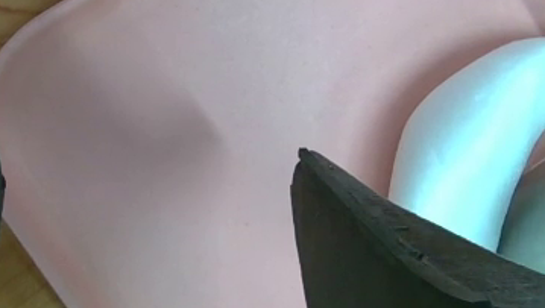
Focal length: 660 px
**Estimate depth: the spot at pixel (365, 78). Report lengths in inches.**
7.7 in, roughly.

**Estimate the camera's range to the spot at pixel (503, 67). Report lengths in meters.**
The spot at pixel (503, 67) sits about 0.193 m away.

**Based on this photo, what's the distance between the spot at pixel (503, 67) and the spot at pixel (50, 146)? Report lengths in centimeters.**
It's about 12.6 cm.

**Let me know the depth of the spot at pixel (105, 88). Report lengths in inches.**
That's 6.7 in.

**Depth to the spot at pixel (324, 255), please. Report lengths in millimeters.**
Depth: 128 mm.

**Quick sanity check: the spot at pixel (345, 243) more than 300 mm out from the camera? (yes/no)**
no

